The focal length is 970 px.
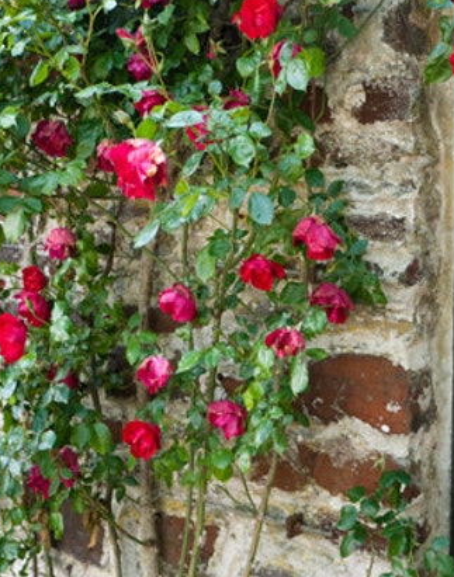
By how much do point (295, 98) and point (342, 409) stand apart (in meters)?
0.57

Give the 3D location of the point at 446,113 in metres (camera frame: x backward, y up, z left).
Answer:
(-1.77, 0.32, -0.40)

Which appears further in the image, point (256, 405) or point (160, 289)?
point (160, 289)

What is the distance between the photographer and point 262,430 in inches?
65.2

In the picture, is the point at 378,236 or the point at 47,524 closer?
the point at 378,236

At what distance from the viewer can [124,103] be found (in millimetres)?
1813

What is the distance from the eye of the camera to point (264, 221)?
1.47 m

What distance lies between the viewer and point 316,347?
1732 mm

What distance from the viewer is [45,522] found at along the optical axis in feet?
6.87

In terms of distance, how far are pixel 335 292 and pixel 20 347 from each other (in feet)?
1.97

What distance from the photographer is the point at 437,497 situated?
1.81 metres

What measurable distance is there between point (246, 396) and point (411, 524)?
362 millimetres

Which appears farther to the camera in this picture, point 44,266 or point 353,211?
point 44,266

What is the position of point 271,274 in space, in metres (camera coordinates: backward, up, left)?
(-1.60, 0.02, -0.07)

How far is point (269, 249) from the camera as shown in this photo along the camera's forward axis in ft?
5.60

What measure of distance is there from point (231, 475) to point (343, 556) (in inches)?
9.4

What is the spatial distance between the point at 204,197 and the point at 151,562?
880mm

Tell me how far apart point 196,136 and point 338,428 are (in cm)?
62

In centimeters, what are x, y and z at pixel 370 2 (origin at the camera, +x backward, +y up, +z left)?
(-171, 51, -26)

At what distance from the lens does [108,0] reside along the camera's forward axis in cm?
163

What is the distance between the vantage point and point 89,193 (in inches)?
74.6
